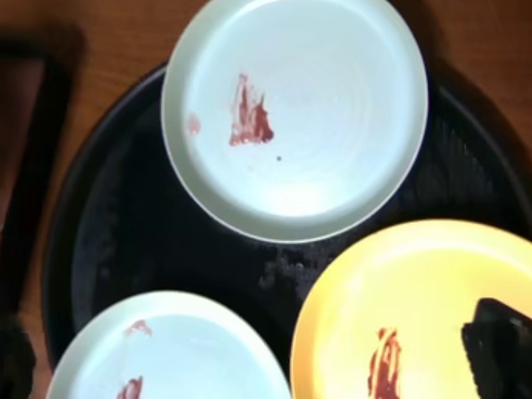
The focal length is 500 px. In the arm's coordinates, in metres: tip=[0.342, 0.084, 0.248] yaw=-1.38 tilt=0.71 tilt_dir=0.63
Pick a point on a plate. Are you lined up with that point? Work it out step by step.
Plate: pixel (296, 85)
Where the gripper would land if lowered vertically: (367, 292)
Error right in the picture ≈ -0.041 m
Error up in the picture ≈ 0.141 m
Picture right, in the arm's axes = (cos(yaw), sin(yaw)) = (cos(-1.38), sin(-1.38)) = (0.190, -0.982)
Picture up, in the arm's axes = (-sin(yaw), cos(yaw)) = (0.982, 0.190)
Move = error right × picture right + error up × picture up = -0.041 × (0.190, -0.982) + 0.141 × (0.982, 0.190) = (0.131, 0.067) m
New position = tip + move = (0.342, 0.084) + (0.131, 0.067) = (0.473, 0.151) m
Distance to move = √(0.131² + 0.067²) = 0.147 m
Lined up (within 0.02 m)? 0.147 ≥ 0.02, so no
